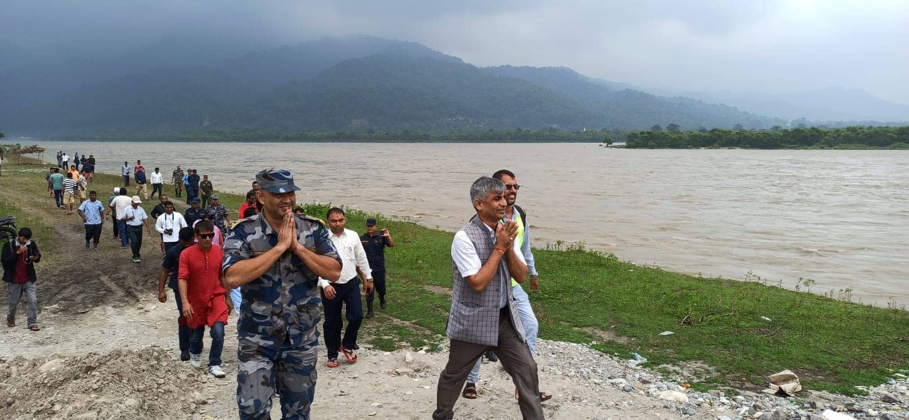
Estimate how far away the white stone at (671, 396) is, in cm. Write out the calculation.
Opposite edges: (658, 393), (688, 398)
True size ~ 29.2 cm
Apparent size = sqrt((688 - 658)**2 + (398 - 393)**2) = 30 px
Focal length ~ 590 px
Distance from the camera = focal length * true size / apparent size = 590 * 29.2 / 30 = 574.3 cm
